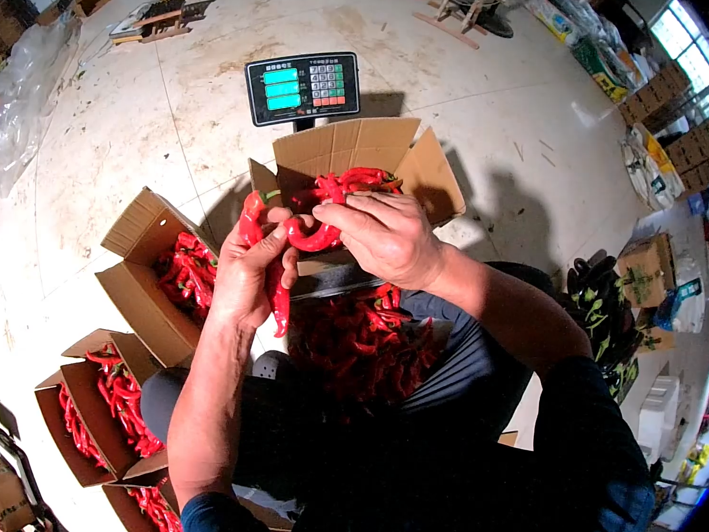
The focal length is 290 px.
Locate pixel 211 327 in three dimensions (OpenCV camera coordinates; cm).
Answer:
(-15.0, 6.6, 27.7)

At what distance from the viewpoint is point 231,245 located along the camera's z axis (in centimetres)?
28.9

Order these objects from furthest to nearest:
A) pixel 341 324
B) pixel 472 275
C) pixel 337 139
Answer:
1. pixel 341 324
2. pixel 337 139
3. pixel 472 275

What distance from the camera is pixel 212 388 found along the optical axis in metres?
0.27

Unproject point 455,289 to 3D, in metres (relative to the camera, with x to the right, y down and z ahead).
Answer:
(0.107, 0.024, 0.294)

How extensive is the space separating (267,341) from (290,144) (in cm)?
51.8

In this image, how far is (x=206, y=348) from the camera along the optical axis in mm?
276

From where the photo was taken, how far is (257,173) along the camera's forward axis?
1.462 feet

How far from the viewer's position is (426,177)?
1.818 feet

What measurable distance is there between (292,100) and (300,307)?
50.3 centimetres

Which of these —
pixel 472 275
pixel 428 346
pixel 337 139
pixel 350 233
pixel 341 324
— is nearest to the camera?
pixel 350 233

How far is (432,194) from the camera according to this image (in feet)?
1.98

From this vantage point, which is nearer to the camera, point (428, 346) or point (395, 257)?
point (395, 257)

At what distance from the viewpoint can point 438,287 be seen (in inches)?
11.70

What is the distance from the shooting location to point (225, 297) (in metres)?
0.27

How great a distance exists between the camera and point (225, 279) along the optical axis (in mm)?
269

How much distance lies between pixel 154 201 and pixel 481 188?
3.136 feet

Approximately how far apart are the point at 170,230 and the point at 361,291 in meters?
0.52

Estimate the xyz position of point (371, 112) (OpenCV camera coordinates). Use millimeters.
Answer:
(69, -531, 913)

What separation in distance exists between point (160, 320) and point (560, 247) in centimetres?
129.2

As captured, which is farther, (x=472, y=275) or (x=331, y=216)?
(x=472, y=275)

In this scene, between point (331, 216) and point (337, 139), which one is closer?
point (331, 216)

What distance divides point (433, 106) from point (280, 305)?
3.173ft
